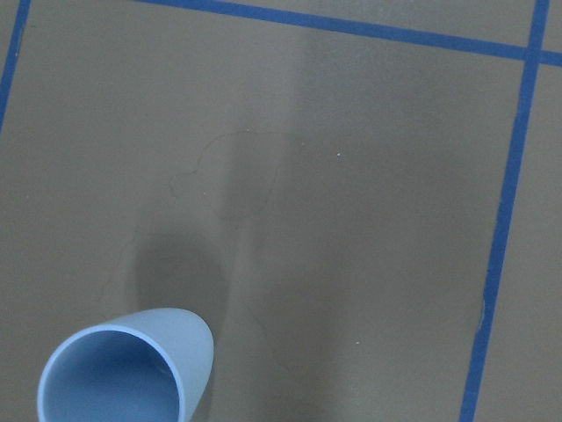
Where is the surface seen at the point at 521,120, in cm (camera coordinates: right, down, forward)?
(17.6, -6.5, 29.6)

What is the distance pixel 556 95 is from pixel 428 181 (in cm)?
11.1

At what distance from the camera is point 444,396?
0.293m

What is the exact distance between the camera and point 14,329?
0.322 m

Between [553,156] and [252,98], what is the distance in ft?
0.741

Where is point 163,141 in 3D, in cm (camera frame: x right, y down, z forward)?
(-9.2, -5.4, 31.8)

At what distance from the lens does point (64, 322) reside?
0.319 meters

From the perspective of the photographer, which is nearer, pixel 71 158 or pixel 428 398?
pixel 428 398

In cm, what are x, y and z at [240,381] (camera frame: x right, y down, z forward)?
(-3.1, 12.9, 30.6)

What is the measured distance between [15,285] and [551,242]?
1.347 feet

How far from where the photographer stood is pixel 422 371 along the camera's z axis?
0.295 meters

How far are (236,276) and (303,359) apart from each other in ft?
0.260

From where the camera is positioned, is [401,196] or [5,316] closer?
[401,196]

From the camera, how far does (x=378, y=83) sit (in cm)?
30.5

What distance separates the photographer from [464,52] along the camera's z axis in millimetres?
301

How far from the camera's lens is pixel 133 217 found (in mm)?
317

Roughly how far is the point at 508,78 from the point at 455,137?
2.29 inches

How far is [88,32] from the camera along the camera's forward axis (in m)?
0.326

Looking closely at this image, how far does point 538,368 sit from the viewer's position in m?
0.289

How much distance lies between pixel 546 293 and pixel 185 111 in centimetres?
30.0
